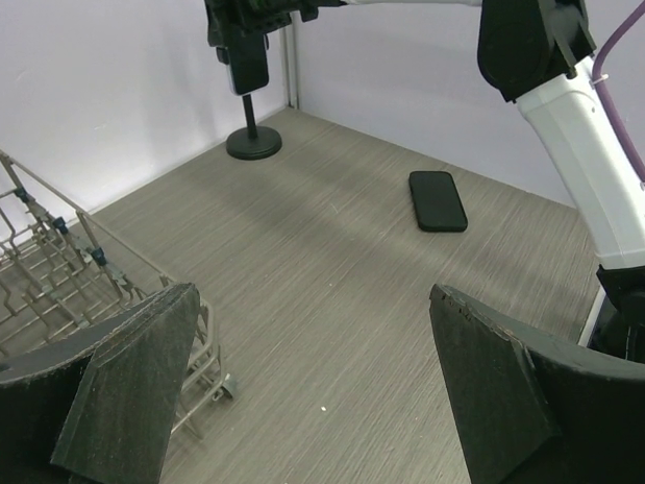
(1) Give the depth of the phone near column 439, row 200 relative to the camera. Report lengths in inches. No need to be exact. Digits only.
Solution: 26
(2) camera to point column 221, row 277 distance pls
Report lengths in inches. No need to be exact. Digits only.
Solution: 22
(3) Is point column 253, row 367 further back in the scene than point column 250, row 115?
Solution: no
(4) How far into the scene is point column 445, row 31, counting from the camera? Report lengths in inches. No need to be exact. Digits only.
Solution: 27
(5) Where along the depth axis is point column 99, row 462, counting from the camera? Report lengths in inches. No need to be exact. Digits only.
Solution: 3
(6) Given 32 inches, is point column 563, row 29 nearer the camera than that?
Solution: yes
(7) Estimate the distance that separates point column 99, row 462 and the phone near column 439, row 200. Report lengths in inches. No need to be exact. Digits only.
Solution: 25
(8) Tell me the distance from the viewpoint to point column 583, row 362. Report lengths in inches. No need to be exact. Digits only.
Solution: 3
